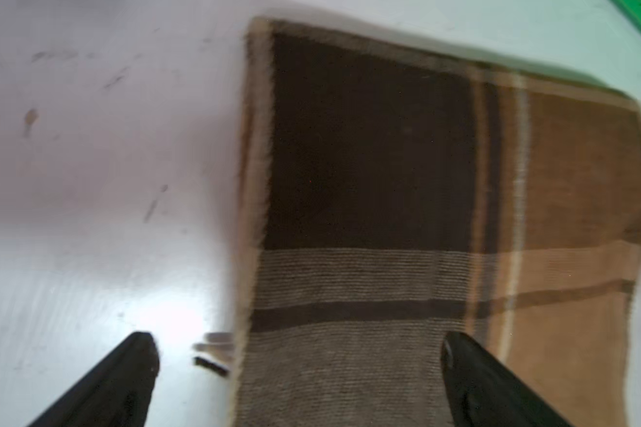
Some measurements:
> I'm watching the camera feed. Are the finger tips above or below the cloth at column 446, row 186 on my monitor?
The finger tips appear below the cloth at column 446, row 186 in the photo.
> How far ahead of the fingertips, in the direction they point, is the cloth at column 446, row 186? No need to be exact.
Still 8 cm.
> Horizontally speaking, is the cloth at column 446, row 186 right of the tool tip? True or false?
True
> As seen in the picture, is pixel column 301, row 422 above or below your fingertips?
In the picture, pixel column 301, row 422 is below the fingertips.
